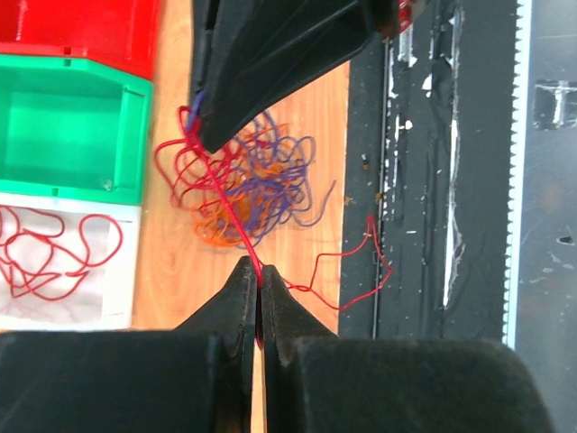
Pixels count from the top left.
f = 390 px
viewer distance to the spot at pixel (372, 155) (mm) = 397
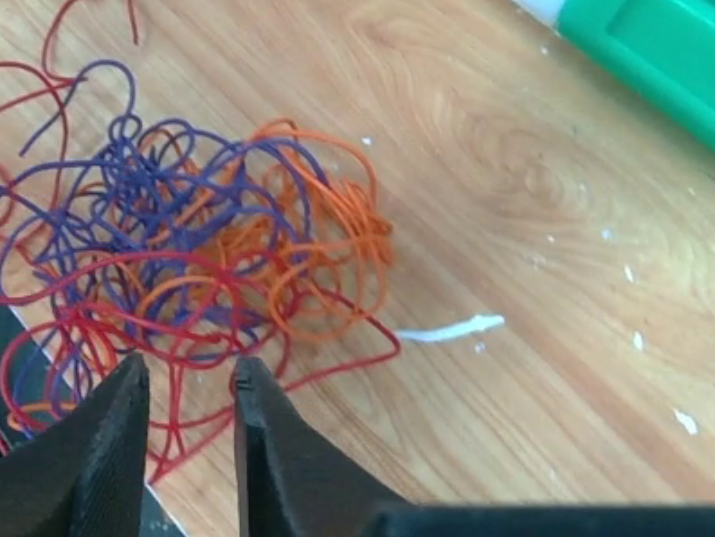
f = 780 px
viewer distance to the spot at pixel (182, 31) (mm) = 306
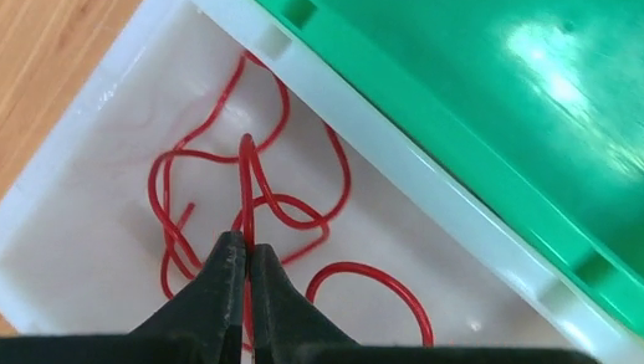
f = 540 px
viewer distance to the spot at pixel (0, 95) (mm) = 230
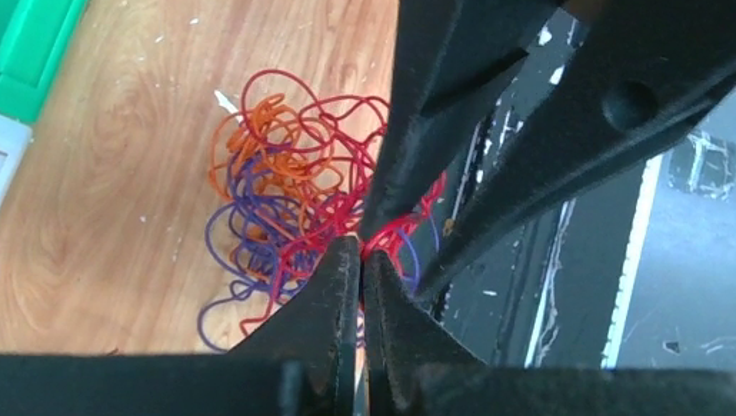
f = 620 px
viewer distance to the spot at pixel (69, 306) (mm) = 310
